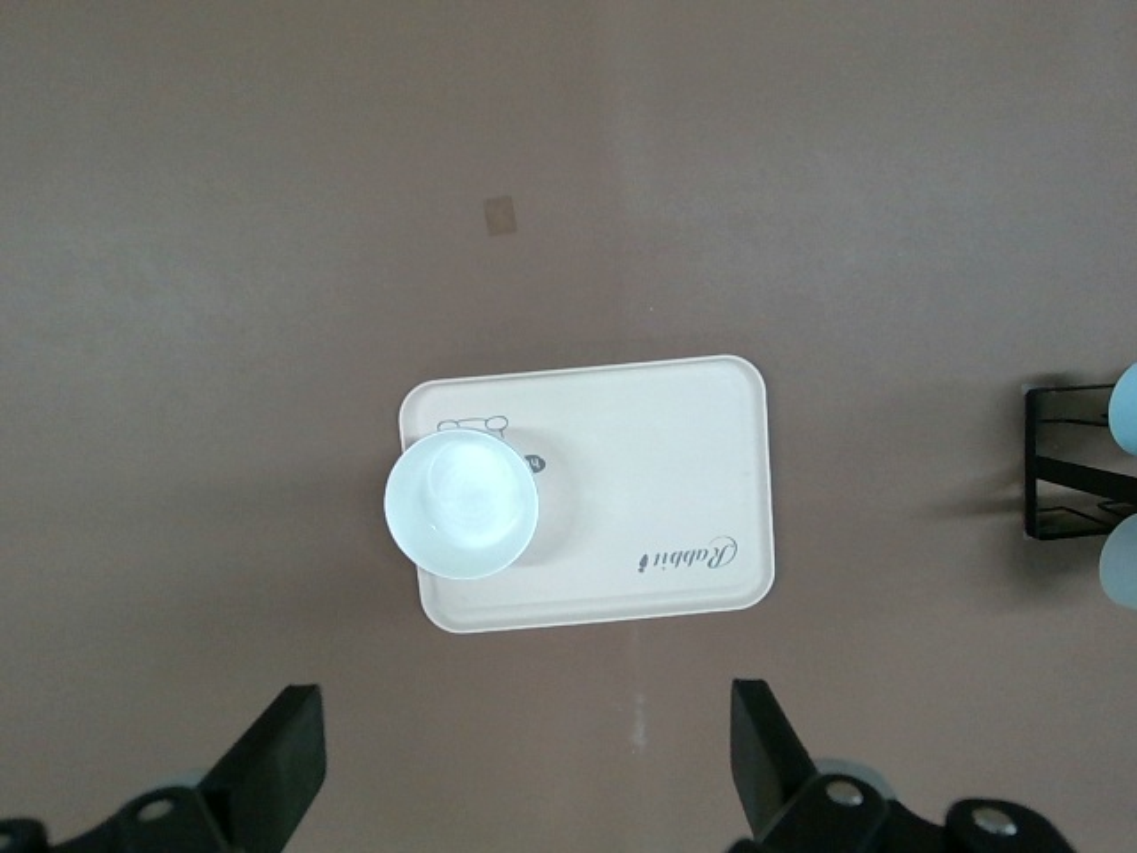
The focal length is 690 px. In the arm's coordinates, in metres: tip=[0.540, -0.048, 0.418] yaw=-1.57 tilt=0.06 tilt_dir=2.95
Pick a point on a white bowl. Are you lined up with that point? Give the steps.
White bowl: pixel (459, 502)
Going straight down, the gripper lands at: (567, 435)
Offset right in the picture ≈ -0.091 m
Offset up in the picture ≈ -0.051 m
Picture right, in the arm's axes = (cos(yaw), sin(yaw)) = (cos(-1.57), sin(-1.57)) = (0.001, -1.000)
Picture up, in the arm's axes = (-sin(yaw), cos(yaw)) = (1.000, 0.001)
Move = offset right × picture right + offset up × picture up = -0.091 × (0.001, -1.000) + (-0.051) × (1.000, 0.001) = (-0.051, 0.091) m
New position = tip + move = (0.540, -0.048) + (-0.051, 0.091) = (0.489, 0.043) m
Distance to move = √((-0.051)² + 0.091²) = 0.104 m
Lined up (within 0.02 m)? 0.104 ≥ 0.02, so no
